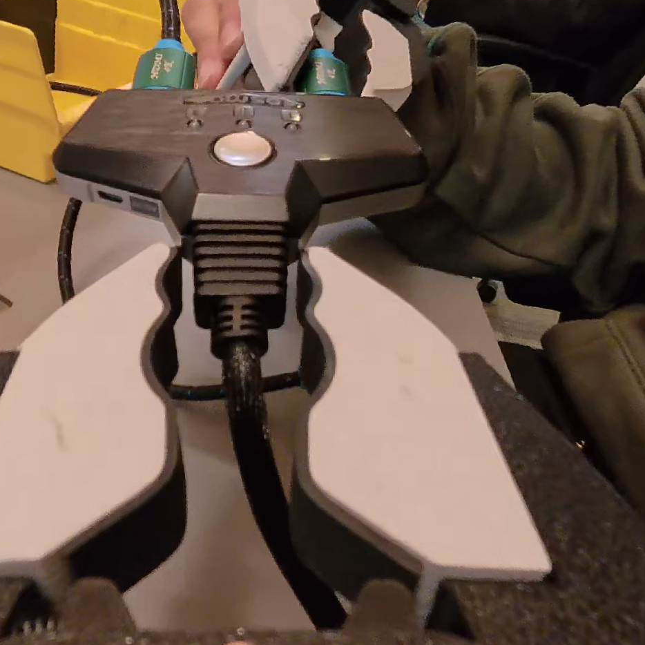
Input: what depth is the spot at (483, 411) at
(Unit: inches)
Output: Approx. 3 inches.
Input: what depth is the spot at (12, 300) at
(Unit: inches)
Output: Approx. 11 inches.
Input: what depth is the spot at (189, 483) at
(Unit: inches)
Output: Approx. 9 inches.
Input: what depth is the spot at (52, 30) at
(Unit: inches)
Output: Approx. 19 inches.
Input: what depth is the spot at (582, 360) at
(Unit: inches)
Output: Approx. 14 inches.
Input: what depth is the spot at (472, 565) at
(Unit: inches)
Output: Approx. 3 inches.
